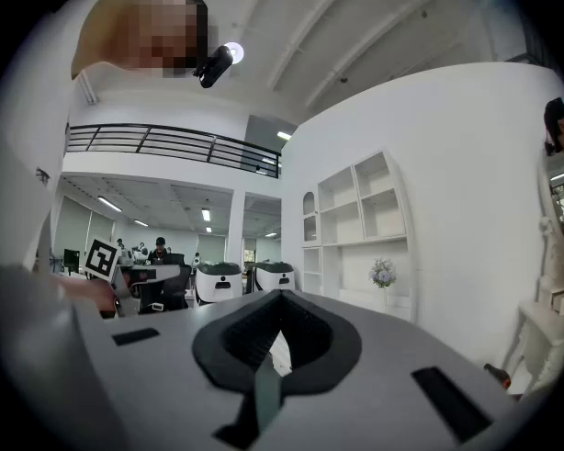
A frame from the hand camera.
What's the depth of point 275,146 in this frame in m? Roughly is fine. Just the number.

4.6

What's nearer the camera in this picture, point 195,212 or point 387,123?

point 387,123

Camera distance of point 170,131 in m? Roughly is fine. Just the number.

2.1

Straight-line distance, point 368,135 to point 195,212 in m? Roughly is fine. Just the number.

4.4

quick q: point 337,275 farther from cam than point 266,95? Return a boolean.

False

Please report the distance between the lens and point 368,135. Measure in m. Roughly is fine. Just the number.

1.1

